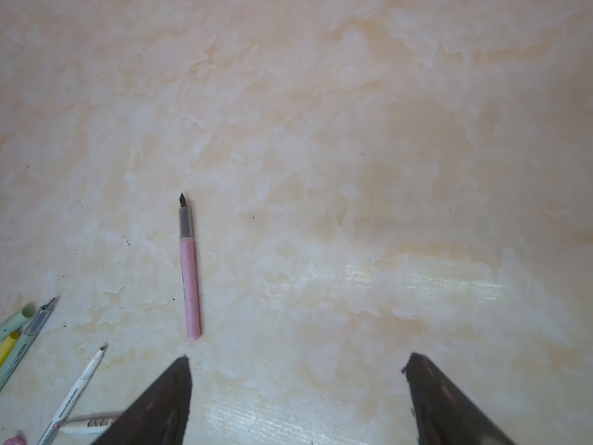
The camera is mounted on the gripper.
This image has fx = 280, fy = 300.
Query: Let me know the depth of pixel (x=486, y=210). (Unit: centimetres)
Result: 19.1 centimeters
Query: how far away is pixel (x=366, y=122) from the camera in this shot
(Unit: centimetres)
Result: 22.3 centimeters
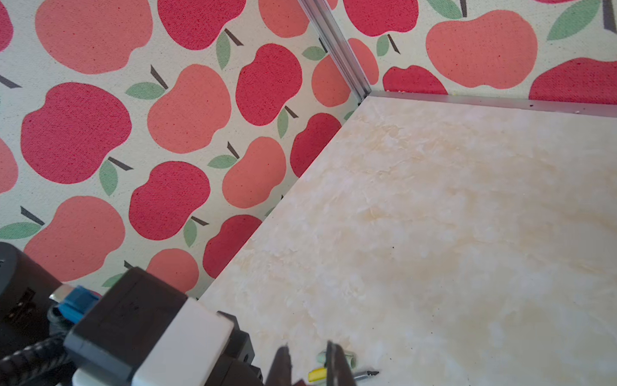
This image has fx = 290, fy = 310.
Query: Let me know the depth of pixel (x=520, y=161). (Unit: centimetres)
Result: 40.7 centimeters
Query: how far away is pixel (x=138, y=360) from the camera in this shot
(Unit: centimetres)
Result: 9.2 centimeters
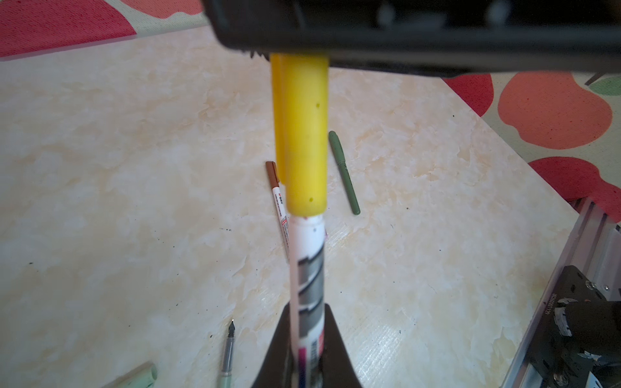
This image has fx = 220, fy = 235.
Query: Let me know the depth of pixel (x=109, y=298). (Unit: centimetres)
Result: 22.3 centimeters
Query: how far away is pixel (x=276, y=293) from the camera in this shot
(Unit: centimetres)
Result: 25.9 centimeters
